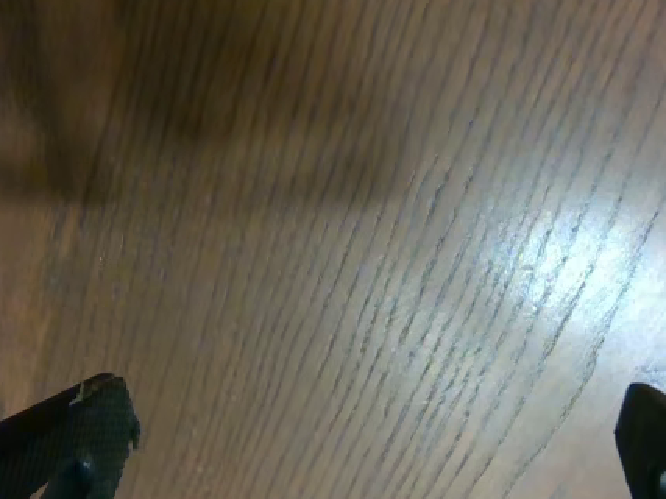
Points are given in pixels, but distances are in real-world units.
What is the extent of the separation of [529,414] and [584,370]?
0.93 inches

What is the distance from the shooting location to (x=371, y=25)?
122 mm

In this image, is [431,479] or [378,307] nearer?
[378,307]

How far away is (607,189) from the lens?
0.140 meters

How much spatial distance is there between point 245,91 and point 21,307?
0.088 meters

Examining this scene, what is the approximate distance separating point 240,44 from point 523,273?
0.101 m

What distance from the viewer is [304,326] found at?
6.00 inches

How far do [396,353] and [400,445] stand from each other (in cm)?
3.7

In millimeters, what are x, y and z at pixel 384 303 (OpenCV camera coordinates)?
(16, 16, 150)

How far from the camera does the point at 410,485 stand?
178 mm

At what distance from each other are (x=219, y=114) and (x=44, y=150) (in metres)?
0.045

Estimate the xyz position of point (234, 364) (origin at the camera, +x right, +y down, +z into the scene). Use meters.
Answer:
(-0.029, 0.035, 0.156)

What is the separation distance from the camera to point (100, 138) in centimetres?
13.0

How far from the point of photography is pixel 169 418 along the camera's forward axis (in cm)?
16.3

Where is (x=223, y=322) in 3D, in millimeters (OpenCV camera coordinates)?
(-31, 21, 151)

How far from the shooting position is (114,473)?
95 millimetres

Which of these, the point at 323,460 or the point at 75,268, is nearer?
the point at 75,268

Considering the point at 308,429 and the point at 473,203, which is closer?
the point at 473,203

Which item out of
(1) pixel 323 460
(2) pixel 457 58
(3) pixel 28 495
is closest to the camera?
(3) pixel 28 495

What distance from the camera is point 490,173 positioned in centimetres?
13.7

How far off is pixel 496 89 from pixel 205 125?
0.248ft

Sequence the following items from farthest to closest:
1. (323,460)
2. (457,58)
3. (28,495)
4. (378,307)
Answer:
(323,460)
(378,307)
(457,58)
(28,495)

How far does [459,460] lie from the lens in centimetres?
17.5
